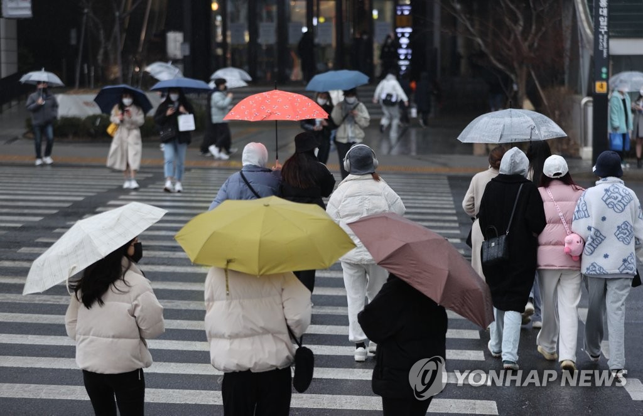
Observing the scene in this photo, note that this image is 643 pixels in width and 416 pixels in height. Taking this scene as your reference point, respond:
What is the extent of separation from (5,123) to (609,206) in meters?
46.3

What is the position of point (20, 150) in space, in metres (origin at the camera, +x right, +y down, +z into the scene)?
(-7.92, -1.52, 48.44)

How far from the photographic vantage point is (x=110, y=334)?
33.1 ft

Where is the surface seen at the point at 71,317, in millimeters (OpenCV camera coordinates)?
(-1400, 616, 10336)

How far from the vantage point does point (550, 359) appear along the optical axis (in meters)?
15.6

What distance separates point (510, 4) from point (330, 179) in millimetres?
34108

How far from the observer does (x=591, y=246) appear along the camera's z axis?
1447cm

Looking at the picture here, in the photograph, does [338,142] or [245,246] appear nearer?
[245,246]

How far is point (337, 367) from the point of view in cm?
1523

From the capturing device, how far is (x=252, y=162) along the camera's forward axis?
16.1 metres

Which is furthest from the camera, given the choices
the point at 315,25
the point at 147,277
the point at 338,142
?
the point at 315,25

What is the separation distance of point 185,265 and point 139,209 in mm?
12710

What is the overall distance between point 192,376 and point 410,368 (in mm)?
5037

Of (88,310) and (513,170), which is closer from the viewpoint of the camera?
(88,310)

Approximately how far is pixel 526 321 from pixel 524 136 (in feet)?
5.87

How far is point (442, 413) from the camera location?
13.2 metres

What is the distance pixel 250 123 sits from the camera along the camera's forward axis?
63.4 metres

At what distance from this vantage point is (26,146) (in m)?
50.2

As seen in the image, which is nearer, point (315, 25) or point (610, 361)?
point (610, 361)

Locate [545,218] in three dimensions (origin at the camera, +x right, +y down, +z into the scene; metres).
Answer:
(1.80, 0.09, 14.78)

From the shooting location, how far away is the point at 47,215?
29500 mm

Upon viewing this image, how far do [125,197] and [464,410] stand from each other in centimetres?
2038

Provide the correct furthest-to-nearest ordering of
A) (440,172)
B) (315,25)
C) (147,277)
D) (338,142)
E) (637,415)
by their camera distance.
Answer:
(315,25) > (440,172) > (338,142) > (147,277) > (637,415)
